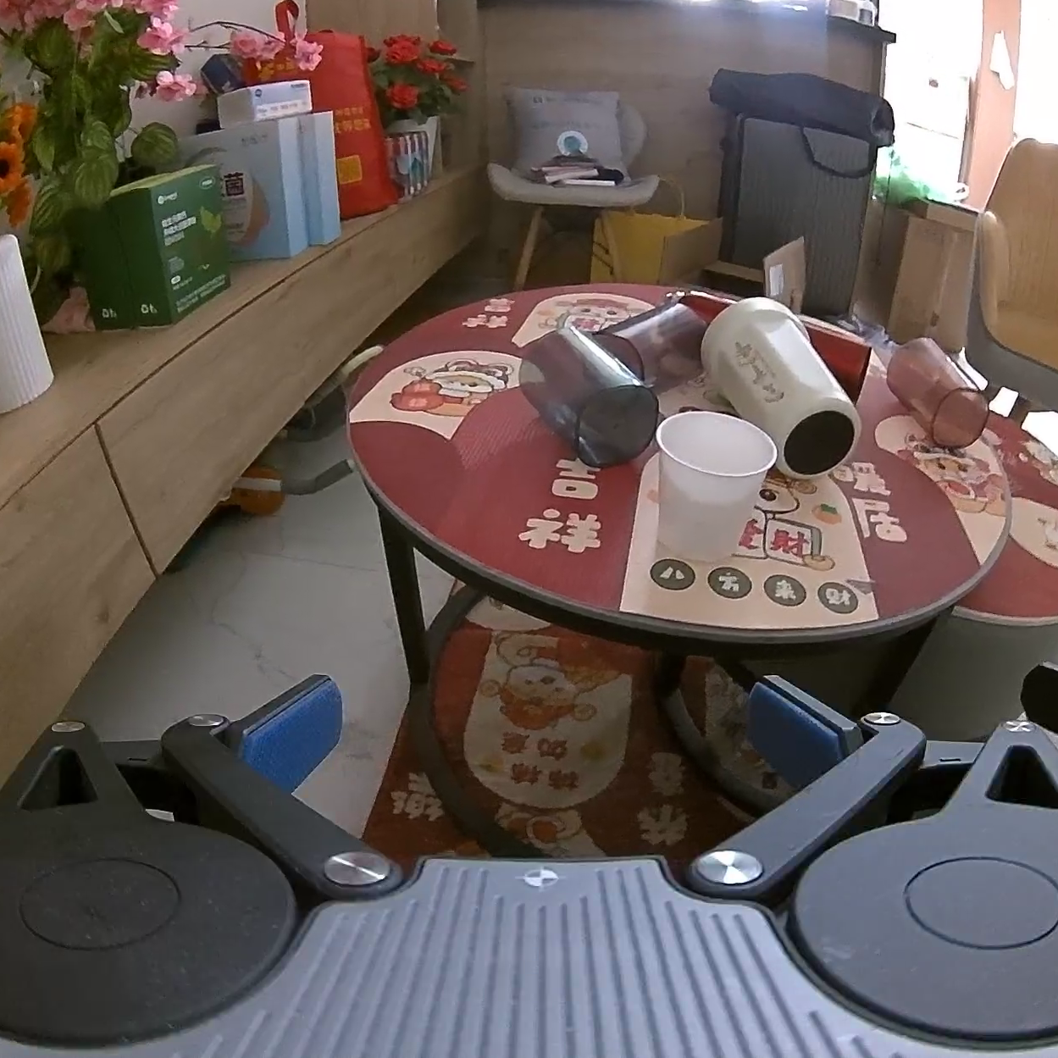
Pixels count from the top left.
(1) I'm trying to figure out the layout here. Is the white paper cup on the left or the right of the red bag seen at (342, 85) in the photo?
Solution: Right
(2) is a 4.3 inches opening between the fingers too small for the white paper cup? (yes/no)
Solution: No
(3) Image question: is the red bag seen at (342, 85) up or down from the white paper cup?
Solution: Up
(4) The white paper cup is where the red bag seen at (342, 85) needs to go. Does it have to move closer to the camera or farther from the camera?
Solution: Closer
